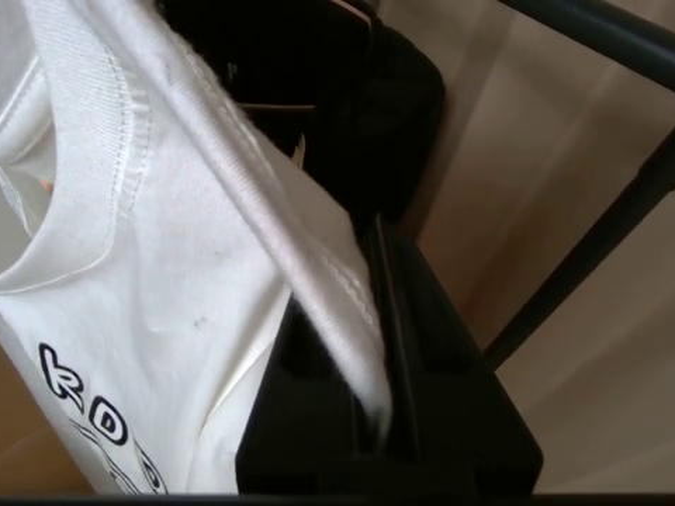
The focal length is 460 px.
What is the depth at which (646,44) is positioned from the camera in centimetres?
21.7

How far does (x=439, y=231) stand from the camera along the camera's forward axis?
0.758 m

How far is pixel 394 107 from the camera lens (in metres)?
0.625

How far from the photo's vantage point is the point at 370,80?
23.97 inches

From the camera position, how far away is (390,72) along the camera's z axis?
606 millimetres

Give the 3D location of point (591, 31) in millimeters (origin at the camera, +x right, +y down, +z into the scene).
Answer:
(127, -111, 229)

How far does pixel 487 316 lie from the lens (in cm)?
76.5

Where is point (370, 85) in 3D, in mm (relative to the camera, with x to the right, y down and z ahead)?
(44, -226, 612)

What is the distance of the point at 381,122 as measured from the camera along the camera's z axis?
0.634m

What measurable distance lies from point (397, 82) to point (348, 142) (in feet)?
0.341

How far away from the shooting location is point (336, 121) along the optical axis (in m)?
0.631

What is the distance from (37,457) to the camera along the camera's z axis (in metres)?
1.016

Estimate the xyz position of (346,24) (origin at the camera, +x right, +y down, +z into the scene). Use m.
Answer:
(0.011, -0.277, 0.548)
